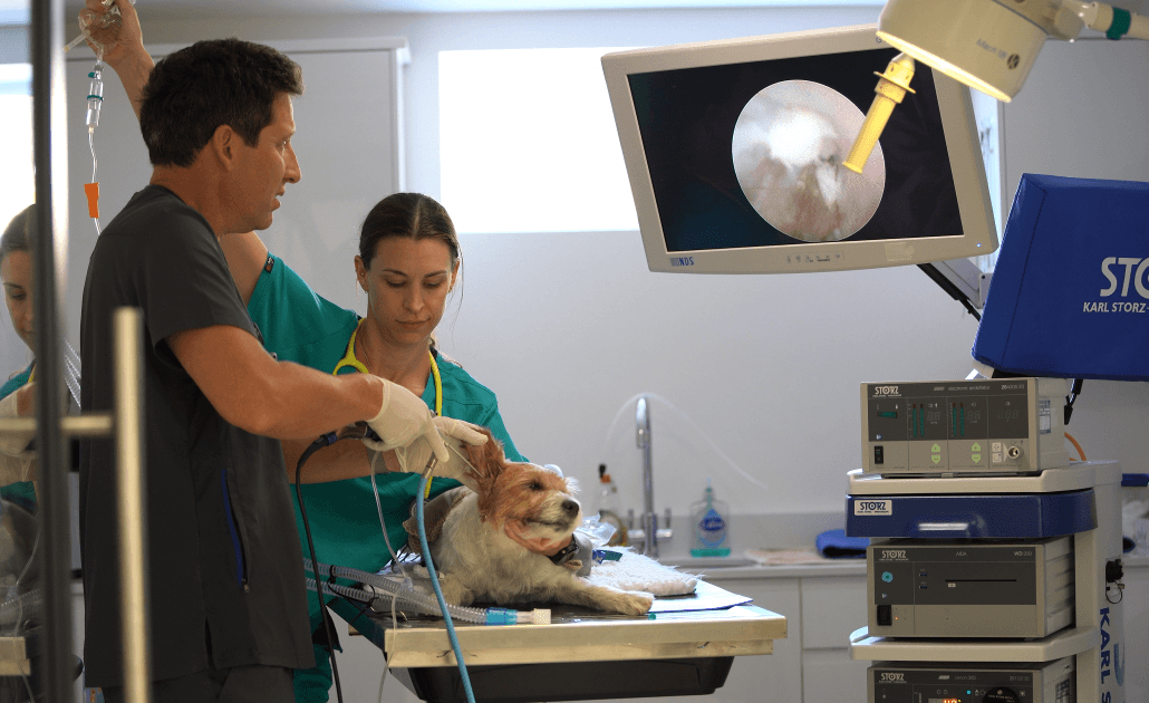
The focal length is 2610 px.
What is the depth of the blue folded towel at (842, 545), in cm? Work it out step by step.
Edges: (816, 542), (869, 542)
Actual size ≈ 13.1 cm
Apparent size = 869 - 816 = 53 px
Depth = focal length · actual size / apparent size = 2610 · 13.1 / 53 = 645.1 cm
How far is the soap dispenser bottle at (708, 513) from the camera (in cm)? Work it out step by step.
Edges: (707, 479), (707, 556)
Actual size ≈ 19.6 cm
Apparent size = 556 - 479 = 77 px
Depth = focal length · actual size / apparent size = 2610 · 19.6 / 77 = 664.4 cm
